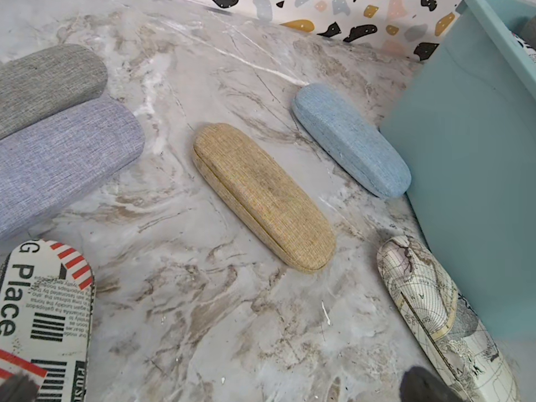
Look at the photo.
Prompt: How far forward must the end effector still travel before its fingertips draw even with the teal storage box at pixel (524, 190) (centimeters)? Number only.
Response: 20.8

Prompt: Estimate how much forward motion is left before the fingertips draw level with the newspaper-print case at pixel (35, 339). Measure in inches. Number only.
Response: 3.6

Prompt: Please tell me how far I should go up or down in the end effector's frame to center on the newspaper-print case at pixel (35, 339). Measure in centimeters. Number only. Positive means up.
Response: -8.7

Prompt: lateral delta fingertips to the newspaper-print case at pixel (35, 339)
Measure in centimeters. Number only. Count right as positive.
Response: -10.4

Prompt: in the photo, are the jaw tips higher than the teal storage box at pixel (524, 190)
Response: no

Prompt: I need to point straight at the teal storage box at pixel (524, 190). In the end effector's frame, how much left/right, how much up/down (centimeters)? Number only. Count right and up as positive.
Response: [25.5, -5.8]

